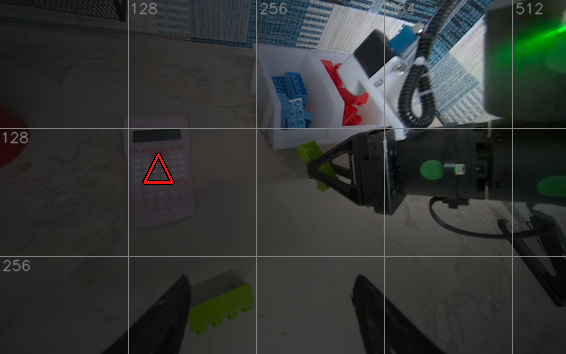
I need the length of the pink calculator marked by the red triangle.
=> 15.2 cm
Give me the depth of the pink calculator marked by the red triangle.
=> 26.8 cm
